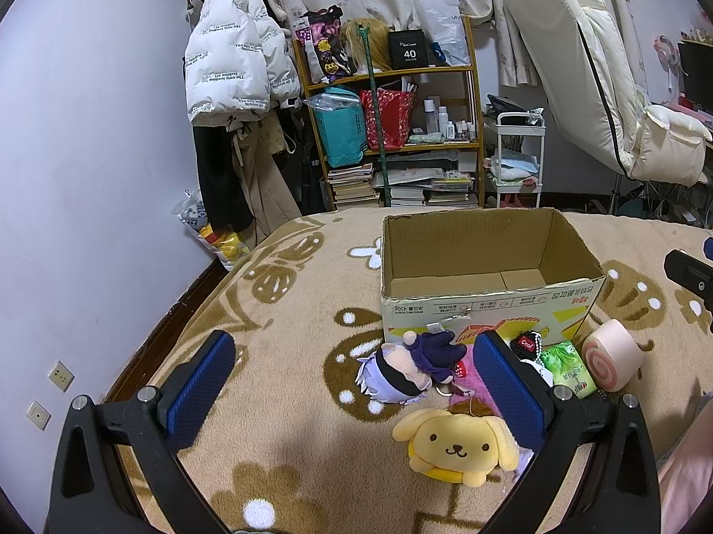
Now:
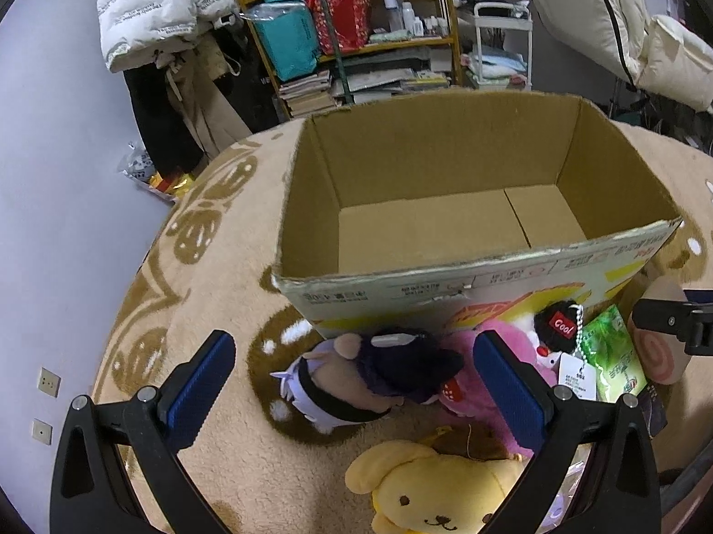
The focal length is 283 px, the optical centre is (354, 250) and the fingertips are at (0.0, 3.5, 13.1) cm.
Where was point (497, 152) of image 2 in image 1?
[496, 247]
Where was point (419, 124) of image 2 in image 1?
[449, 229]
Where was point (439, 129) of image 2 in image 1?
[460, 233]
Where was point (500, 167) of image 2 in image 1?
[498, 257]
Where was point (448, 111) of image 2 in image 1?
[466, 221]
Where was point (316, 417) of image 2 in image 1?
[378, 391]
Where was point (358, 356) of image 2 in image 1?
[413, 344]
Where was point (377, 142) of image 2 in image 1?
[423, 238]
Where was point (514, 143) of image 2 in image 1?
[507, 241]
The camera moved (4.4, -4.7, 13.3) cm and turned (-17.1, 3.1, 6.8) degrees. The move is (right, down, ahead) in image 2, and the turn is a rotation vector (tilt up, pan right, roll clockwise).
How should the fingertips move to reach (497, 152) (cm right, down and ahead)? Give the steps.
In image 1: (496, 247)
Lens distortion: noticeable, but triangulation still works here
Without the rotation = (496, 247) rotated by (17.1, -3.1, -6.8) degrees = (478, 144)
Shift in x = 478 − 497 = -19 px
Pixels from centre = 478 − 354 = 124 px
Depth = (focal length × move right − pixels from centre × move ahead) / shift = (283 × 4.4 − 124 × 13.3) / (-19) = (1245.2 − 1649.2) / (-19) = -404 / (-19) = 21.3 cm
Right of the camera ≈ 12.4 cm
Down from the camera ≈ -8.6 cm
Offset = (right, down, depth) − fingertips = (12.4, -8.6, 21.3) − (0.0, 3.5, 13.1) = (12.4, -12.1, 8.2) cm
Between the fingers? no
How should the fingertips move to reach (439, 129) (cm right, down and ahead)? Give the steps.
In image 1: (460, 233)
Lens distortion: too large to triangulate
Depth by eye ≈ 20.5 cm
Right of the camera ≈ 6.8 cm
Down from the camera ≈ -9.7 cm
Offset = (right, down, depth) − fingertips = (6.8, -9.7, 20.5) − (0.0, 3.5, 13.1) = (6.8, -13.2, 7.4) cm
Between the fingers? no
